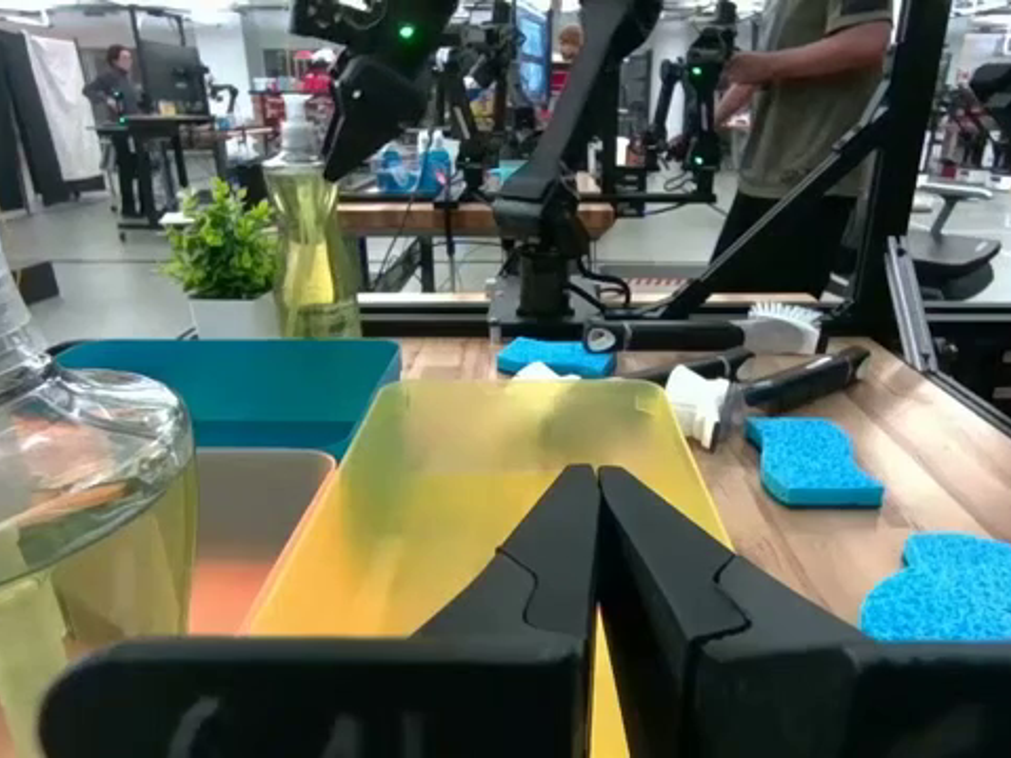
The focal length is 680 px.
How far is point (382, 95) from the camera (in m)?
0.521
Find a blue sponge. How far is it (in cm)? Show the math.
Location: (567, 358)
Edge pixels: (498, 354), (613, 360)
Span in pixels = sqrt((613 - 498)^2 + (360 - 354)^2) = 115 px
Actual span ≈ 11.5 cm
Distance from the camera = focal length * actual span / span in pixels = 680 * 11.5 / 115 = 68.0 cm
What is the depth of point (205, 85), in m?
4.015
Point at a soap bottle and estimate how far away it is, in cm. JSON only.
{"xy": [319, 266], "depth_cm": 59.9}
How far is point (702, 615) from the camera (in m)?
0.062
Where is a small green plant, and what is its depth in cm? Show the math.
Location: (222, 266)
Edge pixels: (220, 180), (220, 297)
Span in pixels = 297 - 180 = 117 px
Actual span ≈ 11.9 cm
Distance from the camera = focal length * actual span / span in pixels = 680 * 11.9 / 117 = 69.2 cm
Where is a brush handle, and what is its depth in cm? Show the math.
Location: (609, 335)
Edge pixels: (584, 336), (744, 336)
Span in pixels = 744 - 584 = 160 px
Actual span ≈ 17.7 cm
Distance from the camera = focal length * actual span / span in pixels = 680 * 17.7 / 160 = 75.2 cm
